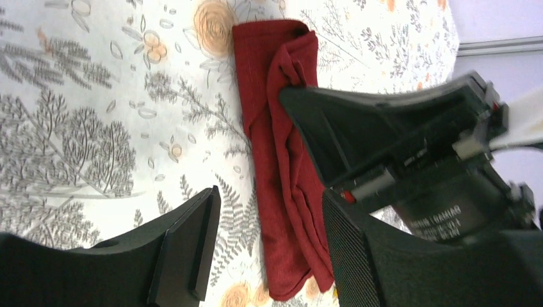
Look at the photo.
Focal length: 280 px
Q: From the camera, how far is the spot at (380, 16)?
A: about 38.0 centimetres
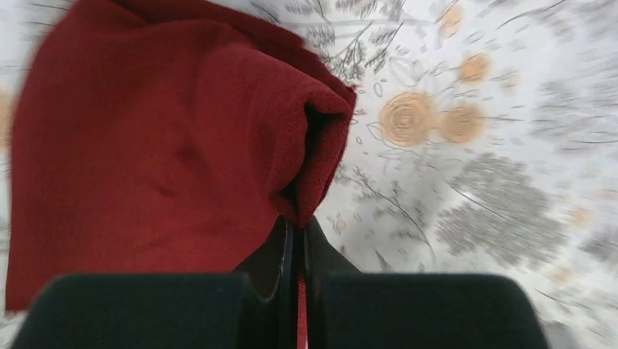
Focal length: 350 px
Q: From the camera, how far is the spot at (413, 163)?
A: about 26.1 centimetres
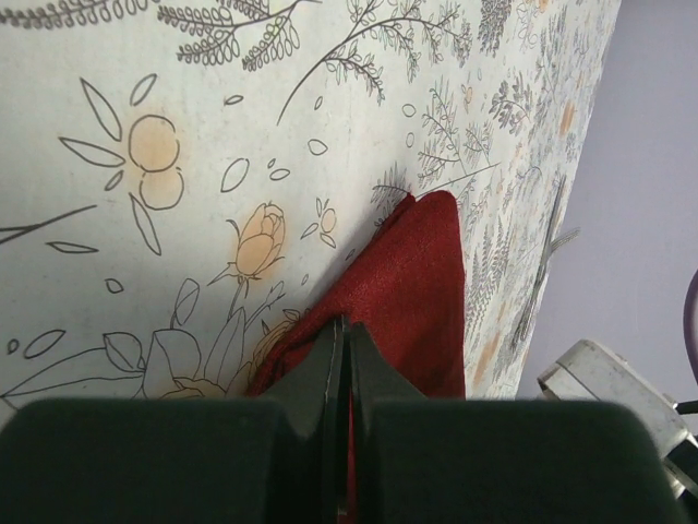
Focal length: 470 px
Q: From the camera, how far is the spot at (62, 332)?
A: about 7.7 centimetres
